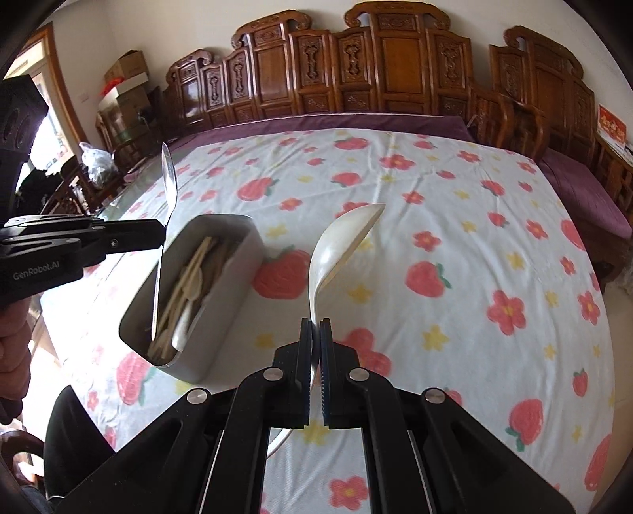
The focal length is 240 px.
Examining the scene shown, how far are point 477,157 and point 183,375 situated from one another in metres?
0.638

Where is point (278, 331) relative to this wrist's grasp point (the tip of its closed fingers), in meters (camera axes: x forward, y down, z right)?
(0.118, 0.031, -0.039)

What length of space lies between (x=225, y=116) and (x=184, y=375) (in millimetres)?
1622

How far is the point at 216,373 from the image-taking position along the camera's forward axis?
224mm

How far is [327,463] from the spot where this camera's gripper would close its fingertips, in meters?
0.132

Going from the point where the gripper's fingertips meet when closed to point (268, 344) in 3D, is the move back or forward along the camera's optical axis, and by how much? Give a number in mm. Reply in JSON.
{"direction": "forward", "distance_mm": 110}

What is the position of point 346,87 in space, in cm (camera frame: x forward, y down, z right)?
(97.6, -90.0, 15.8)

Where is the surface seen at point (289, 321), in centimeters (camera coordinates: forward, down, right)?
(25.3, 5.7, -2.8)

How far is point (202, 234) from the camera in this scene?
33.8 centimetres

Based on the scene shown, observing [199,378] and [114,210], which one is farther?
[114,210]

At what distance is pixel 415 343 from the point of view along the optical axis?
8.35 inches

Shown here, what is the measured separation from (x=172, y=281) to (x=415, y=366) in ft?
1.044

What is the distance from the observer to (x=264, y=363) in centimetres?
22.6

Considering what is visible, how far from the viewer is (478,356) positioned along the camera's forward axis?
0.186m

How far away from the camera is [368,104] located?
997 mm

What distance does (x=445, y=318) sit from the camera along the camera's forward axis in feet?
0.724

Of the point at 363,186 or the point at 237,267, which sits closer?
the point at 237,267

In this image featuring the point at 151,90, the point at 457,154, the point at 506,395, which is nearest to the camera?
the point at 506,395

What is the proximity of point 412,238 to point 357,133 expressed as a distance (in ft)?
1.303

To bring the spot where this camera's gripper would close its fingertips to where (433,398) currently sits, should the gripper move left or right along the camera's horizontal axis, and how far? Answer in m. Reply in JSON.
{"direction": "right", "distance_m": 0.037}

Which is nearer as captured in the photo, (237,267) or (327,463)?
(327,463)

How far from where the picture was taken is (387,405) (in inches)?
2.45

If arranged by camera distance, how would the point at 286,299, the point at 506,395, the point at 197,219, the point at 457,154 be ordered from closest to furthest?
the point at 506,395, the point at 286,299, the point at 197,219, the point at 457,154

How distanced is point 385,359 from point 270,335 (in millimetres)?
118

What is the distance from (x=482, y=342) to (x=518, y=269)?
125mm

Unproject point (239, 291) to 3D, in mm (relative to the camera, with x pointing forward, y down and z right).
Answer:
(269, 28, -86)

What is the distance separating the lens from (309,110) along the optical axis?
112.4 cm
